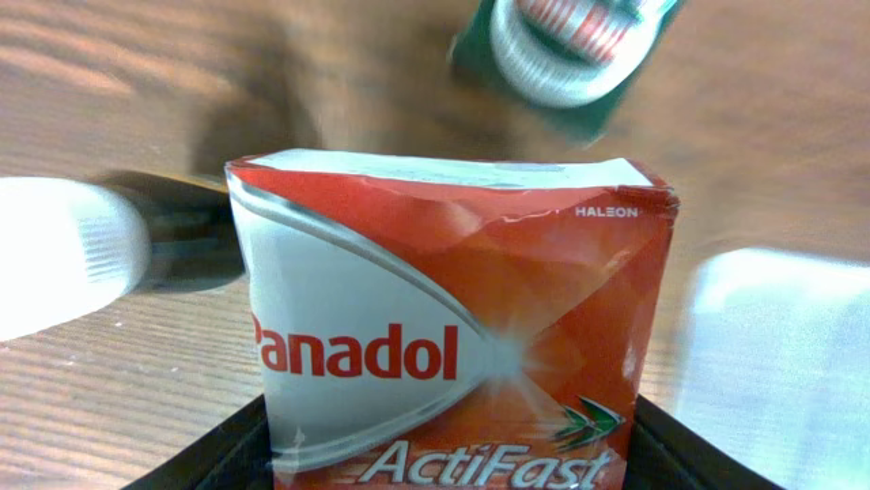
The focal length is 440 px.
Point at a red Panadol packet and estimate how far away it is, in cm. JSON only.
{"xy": [457, 276], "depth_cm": 6.3}
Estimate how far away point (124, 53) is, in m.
0.18
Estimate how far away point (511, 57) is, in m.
0.15
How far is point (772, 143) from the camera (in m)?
0.18
